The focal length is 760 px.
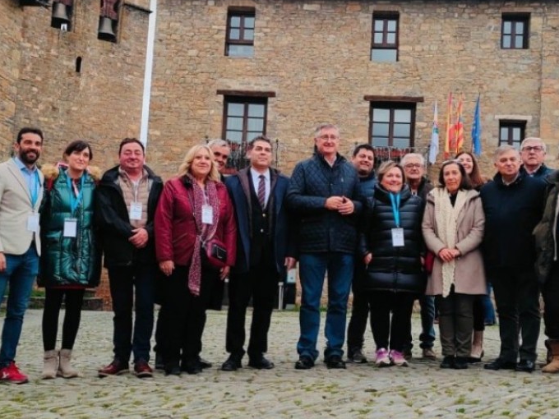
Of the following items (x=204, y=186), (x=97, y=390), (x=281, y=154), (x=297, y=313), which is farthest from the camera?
(x=281, y=154)

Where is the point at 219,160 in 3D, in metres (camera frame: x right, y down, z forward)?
(-0.57, -0.46, 7.18)

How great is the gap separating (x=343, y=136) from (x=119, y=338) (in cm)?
1543

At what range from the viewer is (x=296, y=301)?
20.2 meters

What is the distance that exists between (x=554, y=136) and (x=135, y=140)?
16.6 m

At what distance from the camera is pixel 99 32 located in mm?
24049

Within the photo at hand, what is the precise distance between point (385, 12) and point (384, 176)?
15.4 meters

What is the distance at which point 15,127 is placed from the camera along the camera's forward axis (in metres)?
21.9

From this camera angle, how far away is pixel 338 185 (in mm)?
6547

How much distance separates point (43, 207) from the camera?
5.81 m

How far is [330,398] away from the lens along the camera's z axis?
193 inches

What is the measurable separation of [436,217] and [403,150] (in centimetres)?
1394

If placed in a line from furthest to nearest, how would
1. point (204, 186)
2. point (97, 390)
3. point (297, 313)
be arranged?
point (297, 313)
point (204, 186)
point (97, 390)

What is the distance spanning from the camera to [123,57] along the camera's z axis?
24.8 metres

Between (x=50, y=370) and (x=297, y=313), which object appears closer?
(x=50, y=370)

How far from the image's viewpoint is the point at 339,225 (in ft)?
21.2

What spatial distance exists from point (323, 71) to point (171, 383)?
16520 mm

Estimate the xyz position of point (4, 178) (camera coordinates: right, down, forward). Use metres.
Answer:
(-2.02, -0.23, 5.54)

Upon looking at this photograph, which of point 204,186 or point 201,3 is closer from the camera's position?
point 204,186

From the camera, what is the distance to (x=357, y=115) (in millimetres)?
20906

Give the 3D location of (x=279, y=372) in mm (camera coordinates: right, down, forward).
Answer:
(-3, 1333, 6184)

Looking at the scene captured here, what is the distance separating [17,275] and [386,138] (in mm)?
16347

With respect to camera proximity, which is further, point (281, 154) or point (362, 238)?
point (281, 154)
